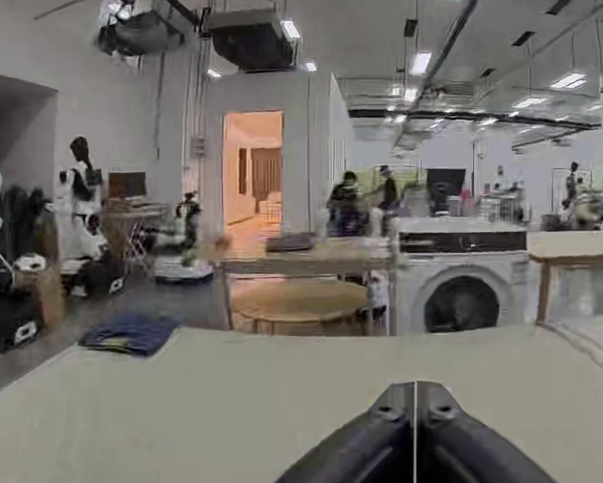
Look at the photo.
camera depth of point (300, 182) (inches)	254.5
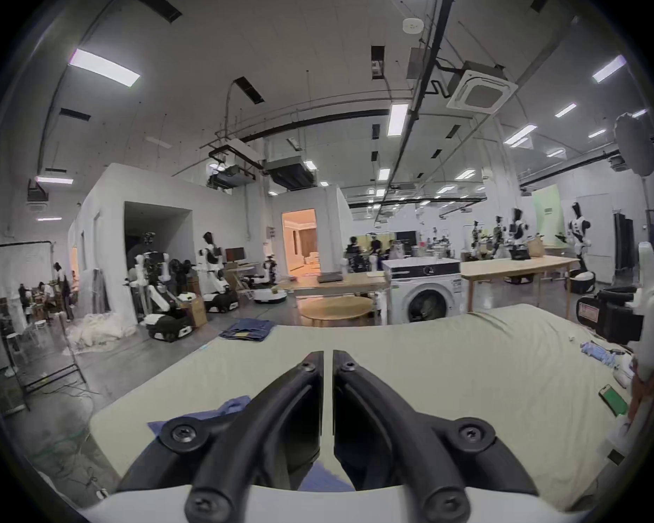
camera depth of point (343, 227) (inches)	267.4
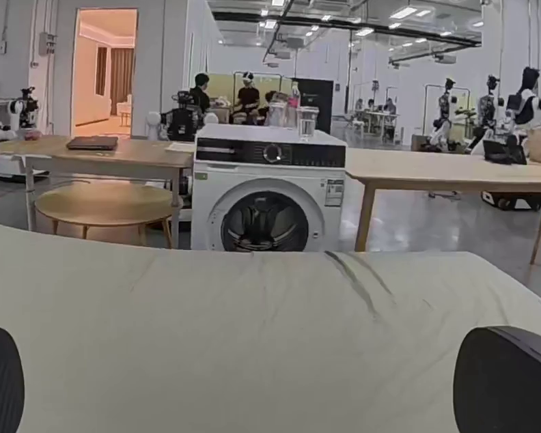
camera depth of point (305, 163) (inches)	57.1
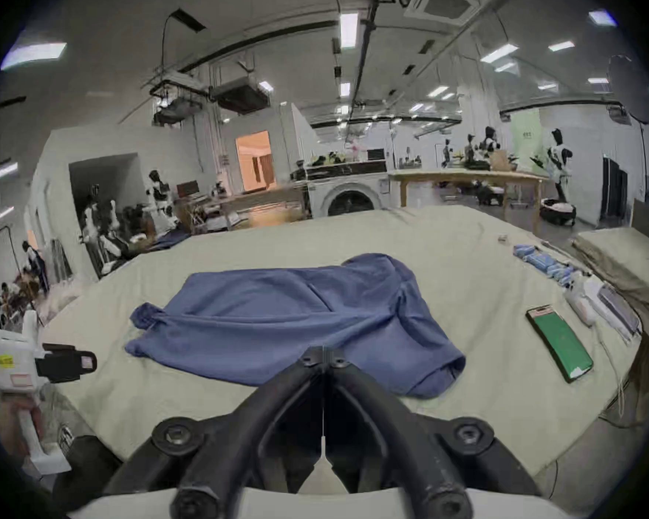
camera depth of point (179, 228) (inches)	128.5
